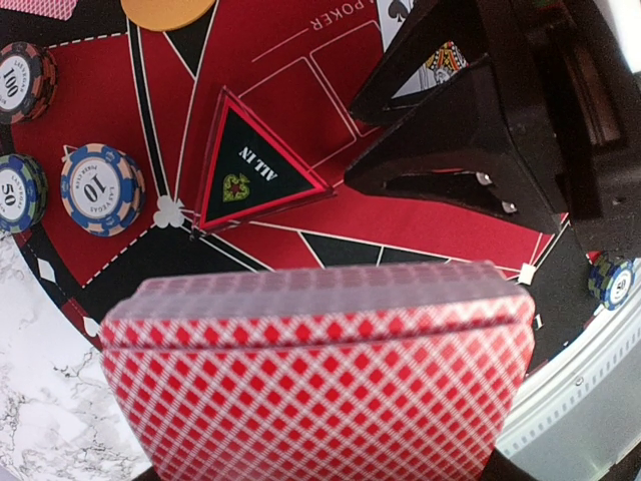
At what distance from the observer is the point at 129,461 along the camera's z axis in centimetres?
20.5

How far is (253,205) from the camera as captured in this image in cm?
14.7

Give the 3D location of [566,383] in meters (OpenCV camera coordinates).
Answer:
(0.223, 0.126, 0.243)

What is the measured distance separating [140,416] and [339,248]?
0.130m

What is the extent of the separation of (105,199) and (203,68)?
72 mm

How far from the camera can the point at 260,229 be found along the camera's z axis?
156 millimetres

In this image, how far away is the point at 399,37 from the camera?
10.2cm

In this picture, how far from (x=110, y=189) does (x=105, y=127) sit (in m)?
0.032

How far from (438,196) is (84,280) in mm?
178

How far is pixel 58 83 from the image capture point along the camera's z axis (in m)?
0.116

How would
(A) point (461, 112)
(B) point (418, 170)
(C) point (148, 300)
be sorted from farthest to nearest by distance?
(B) point (418, 170), (A) point (461, 112), (C) point (148, 300)

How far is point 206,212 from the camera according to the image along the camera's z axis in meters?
0.146

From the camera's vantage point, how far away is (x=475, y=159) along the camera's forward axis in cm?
6.9

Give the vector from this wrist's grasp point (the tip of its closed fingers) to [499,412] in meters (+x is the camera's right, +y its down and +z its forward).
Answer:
(0.028, -0.026, -0.046)

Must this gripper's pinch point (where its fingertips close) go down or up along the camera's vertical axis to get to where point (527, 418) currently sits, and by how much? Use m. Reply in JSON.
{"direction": "down", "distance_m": 0.107}

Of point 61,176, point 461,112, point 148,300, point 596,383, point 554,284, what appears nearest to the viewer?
point 148,300

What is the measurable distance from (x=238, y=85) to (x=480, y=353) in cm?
13.8

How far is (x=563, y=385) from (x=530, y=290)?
5.61 inches

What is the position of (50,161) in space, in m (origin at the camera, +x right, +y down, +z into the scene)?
(-0.140, -0.043, 0.128)

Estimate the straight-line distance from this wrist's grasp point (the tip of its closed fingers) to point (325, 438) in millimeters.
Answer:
54

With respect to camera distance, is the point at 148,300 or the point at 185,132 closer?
the point at 148,300

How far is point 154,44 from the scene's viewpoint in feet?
0.394

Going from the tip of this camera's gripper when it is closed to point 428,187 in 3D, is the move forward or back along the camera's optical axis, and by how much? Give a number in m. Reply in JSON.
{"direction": "forward", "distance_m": 0.025}

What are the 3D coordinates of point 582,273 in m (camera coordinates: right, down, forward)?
(0.184, 0.018, 0.196)

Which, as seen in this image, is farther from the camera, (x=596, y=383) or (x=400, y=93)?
(x=596, y=383)

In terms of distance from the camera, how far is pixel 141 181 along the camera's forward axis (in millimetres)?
138
